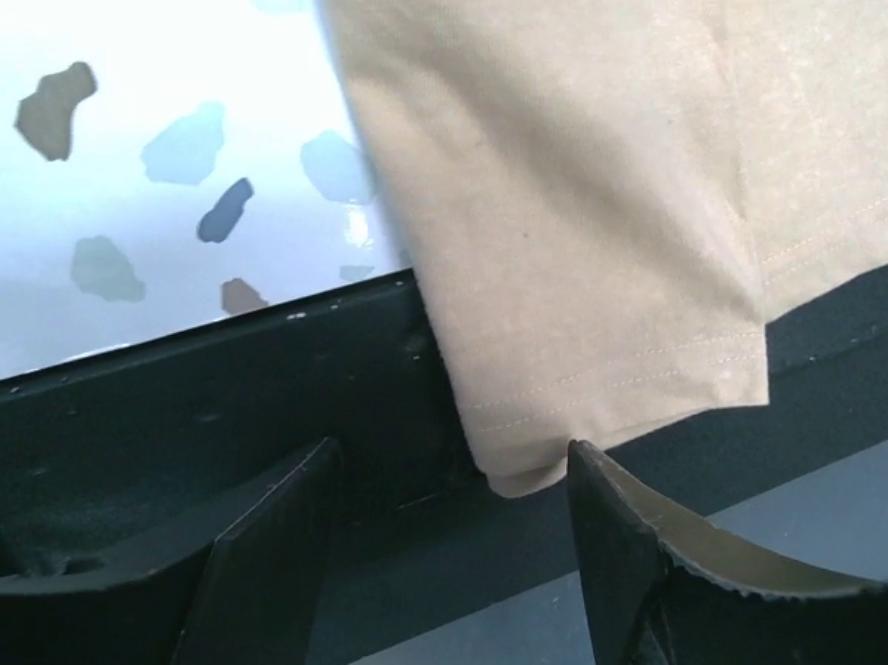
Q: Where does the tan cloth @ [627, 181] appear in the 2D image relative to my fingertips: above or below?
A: The tan cloth @ [627, 181] appears above the fingertips in the 2D image.
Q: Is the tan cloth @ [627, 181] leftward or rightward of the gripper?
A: Right, I think.
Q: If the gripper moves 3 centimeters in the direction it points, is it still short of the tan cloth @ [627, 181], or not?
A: Yep.
